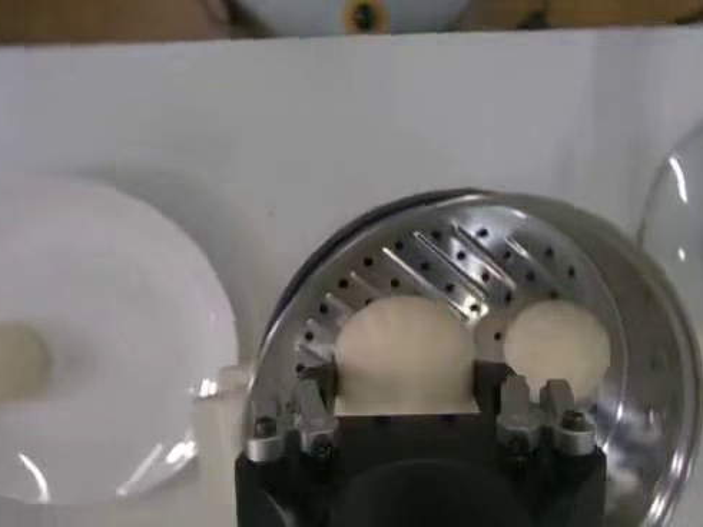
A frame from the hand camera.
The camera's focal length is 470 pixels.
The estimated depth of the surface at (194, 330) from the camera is 0.477 metres.
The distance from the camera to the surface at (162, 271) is 0.466 metres.
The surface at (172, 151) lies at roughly 0.460 metres from the camera.
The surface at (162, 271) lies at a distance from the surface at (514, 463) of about 0.403 metres.
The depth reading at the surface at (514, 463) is 0.138 metres.
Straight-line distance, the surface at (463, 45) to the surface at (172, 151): 0.297 metres.
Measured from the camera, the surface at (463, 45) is 0.457 metres away.
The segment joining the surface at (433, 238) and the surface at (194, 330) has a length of 0.268 metres.
